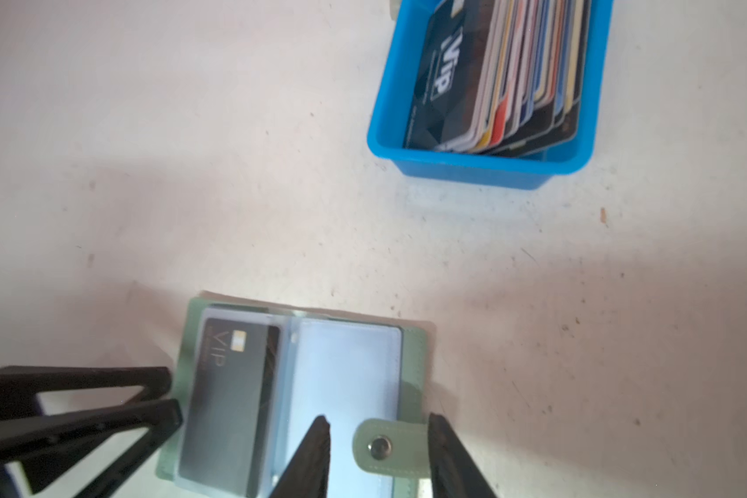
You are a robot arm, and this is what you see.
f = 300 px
**Find the offset of the blue tray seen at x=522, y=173 from the fingertip point, expressed in the gripper frame.**
right by 0.063 m, up by 0.063 m, forward by 0.063 m

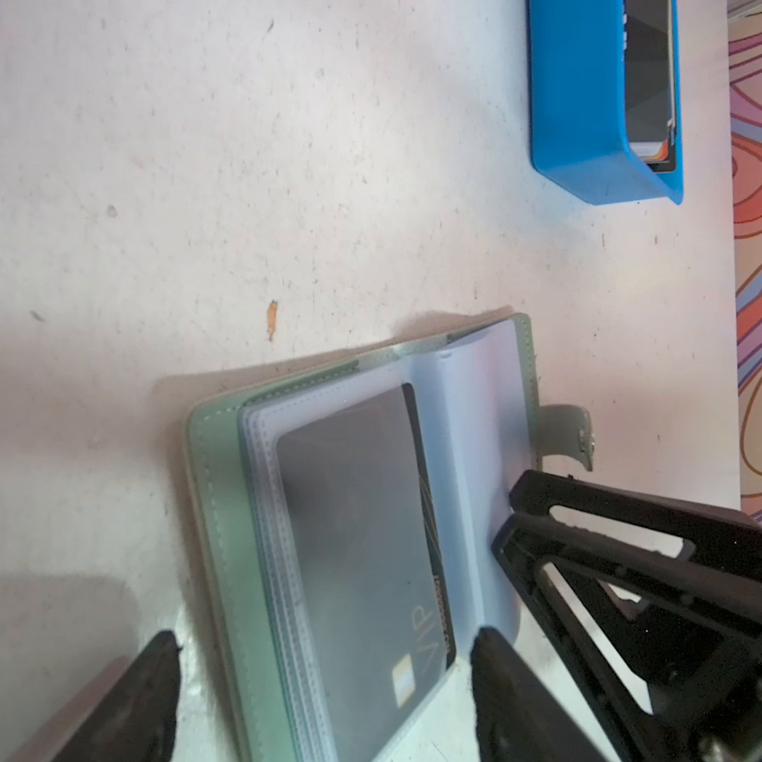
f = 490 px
**Find the offset of the dark grey credit card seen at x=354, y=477 from the fingertip point, expressed in the gripper frame.**
right by 0.008 m, up by 0.010 m, forward by 0.042 m

